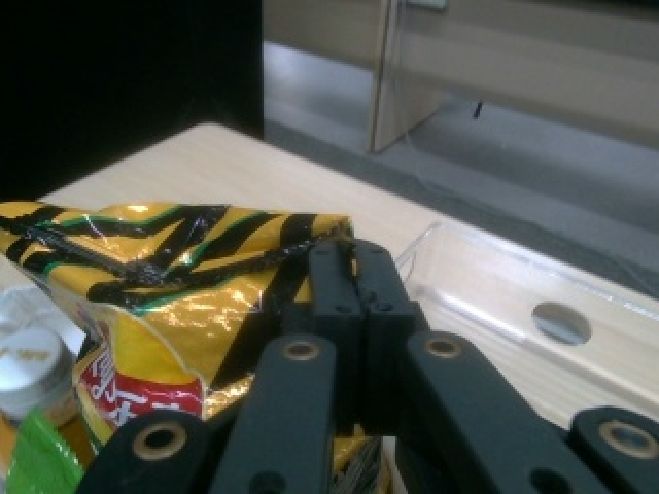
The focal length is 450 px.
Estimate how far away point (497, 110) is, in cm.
221.4
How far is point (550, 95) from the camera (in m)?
1.369
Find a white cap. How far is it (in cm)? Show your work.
Location: (27, 365)
Edge pixels: (8, 336), (49, 405)
Apparent size = sqrt((49 - 8)^2 + (405 - 336)^2) = 80 px
Real size ≈ 3.2 cm
Distance = focal length * real size / apparent size = 450 * 3.2 / 80 = 18.0 cm
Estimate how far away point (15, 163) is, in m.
1.186
